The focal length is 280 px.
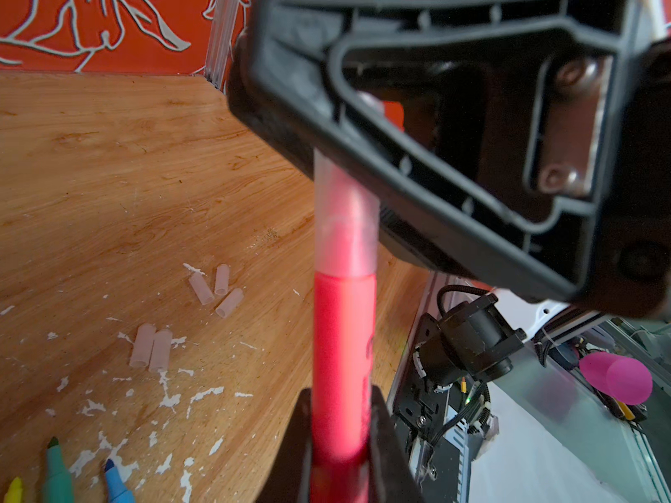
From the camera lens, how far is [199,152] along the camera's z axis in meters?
0.507

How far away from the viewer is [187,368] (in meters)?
0.288

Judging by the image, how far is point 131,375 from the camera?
0.861 feet

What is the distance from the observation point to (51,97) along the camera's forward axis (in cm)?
41.6

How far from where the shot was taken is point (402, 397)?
0.385m

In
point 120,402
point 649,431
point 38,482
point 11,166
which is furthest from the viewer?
point 649,431

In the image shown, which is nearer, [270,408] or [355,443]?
[355,443]

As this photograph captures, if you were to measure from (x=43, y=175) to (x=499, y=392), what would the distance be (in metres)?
0.728

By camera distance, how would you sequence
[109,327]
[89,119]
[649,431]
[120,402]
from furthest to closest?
[649,431] > [89,119] > [109,327] > [120,402]

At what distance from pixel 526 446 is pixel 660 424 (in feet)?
1.831

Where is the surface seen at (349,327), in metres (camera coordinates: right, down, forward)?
(0.003, 0.016, 0.064)

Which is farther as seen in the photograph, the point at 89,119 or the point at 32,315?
the point at 89,119

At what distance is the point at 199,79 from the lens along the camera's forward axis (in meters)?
0.676

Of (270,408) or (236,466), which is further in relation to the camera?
(270,408)

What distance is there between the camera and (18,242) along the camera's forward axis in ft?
0.926

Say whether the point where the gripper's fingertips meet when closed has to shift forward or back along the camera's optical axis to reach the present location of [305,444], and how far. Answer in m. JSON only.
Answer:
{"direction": "back", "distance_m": 0.029}

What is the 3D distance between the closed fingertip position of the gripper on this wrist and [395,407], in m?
0.324

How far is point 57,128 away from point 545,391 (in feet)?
3.019

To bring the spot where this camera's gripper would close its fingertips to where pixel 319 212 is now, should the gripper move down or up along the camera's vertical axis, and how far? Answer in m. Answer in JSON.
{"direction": "up", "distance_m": 0.056}

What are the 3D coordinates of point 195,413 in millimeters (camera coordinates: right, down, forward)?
(-132, 142, 268)

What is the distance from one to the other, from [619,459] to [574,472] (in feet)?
0.548

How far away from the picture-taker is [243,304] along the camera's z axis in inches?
14.28

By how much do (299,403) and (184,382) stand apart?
0.260 metres

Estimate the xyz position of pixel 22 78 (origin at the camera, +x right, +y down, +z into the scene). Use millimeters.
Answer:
(-474, -245, 413)

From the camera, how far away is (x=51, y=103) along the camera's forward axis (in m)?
0.409

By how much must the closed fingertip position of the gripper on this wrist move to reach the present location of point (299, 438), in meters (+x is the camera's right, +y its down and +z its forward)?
(-0.007, -0.006, -0.028)

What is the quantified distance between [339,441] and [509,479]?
1.547ft
